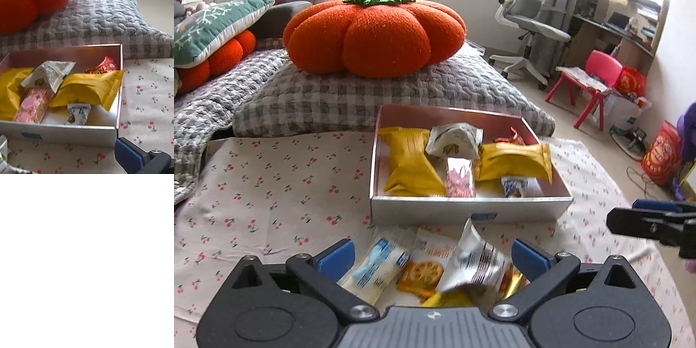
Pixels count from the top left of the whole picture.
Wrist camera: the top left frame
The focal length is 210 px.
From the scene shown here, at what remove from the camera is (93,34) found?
43.0cm

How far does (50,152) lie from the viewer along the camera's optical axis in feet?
0.950

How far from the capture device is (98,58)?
42.1 cm

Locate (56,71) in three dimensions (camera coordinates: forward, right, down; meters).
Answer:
(0.365, -0.055, -0.028)

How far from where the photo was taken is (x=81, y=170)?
26.3 centimetres

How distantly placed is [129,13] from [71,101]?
27.0 centimetres

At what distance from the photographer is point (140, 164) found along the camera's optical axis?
98mm

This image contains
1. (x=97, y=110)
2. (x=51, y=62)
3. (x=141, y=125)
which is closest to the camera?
(x=141, y=125)

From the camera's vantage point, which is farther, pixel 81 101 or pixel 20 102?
pixel 20 102

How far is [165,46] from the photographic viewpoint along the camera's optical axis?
0.417 metres

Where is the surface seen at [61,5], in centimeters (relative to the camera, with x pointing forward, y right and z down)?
(46.0, -5.6, -19.4)

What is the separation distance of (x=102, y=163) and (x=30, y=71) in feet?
0.763

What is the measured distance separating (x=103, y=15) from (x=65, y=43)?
0.360 ft

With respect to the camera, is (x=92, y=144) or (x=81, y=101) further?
(x=81, y=101)

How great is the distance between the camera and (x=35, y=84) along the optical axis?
0.379 meters

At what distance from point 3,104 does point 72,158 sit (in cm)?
15.3

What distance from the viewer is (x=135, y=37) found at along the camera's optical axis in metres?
0.418

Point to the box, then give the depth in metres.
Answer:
(49, 129), 0.274 metres
